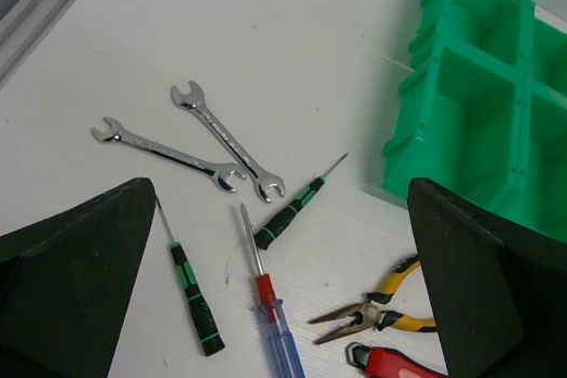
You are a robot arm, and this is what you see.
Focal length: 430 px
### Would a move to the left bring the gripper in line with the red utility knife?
no

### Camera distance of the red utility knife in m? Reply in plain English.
Depth: 0.379 meters.

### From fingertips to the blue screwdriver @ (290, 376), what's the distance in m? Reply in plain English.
I'd put it at 0.274 meters.

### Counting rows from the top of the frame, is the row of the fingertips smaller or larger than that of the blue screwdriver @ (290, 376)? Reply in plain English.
The row number is smaller for the fingertips.

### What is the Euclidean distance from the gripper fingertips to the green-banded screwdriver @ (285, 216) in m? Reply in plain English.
approx 0.263 meters

